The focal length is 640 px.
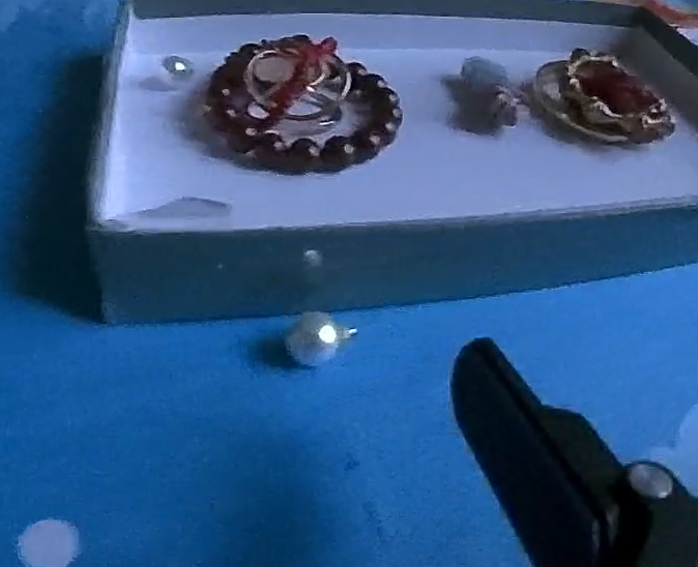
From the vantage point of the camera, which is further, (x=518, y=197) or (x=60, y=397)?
(x=518, y=197)

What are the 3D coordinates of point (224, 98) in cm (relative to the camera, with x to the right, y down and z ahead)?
(-4.5, -6.7, 22.3)

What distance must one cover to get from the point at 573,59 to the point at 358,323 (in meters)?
0.189

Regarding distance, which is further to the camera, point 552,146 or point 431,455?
point 552,146

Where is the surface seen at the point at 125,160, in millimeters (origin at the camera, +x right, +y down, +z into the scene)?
(-78, -42, 211)

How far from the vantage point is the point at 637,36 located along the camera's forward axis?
1.086 feet

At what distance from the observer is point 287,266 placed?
15.7 cm

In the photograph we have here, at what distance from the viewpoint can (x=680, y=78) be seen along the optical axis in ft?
1.002

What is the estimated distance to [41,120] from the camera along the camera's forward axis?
230 mm

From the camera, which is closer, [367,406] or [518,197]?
[367,406]

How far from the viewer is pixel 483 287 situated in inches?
7.20

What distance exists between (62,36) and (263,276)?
22.0 cm

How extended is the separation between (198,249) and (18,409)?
5.9cm

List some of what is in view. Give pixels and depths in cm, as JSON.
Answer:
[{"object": "loose pearl", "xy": [313, 337], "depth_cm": 15.8}]

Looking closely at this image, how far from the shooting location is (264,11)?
274 mm

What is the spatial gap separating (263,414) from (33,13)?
0.935ft

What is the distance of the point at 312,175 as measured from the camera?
21.9cm

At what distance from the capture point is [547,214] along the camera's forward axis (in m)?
0.167
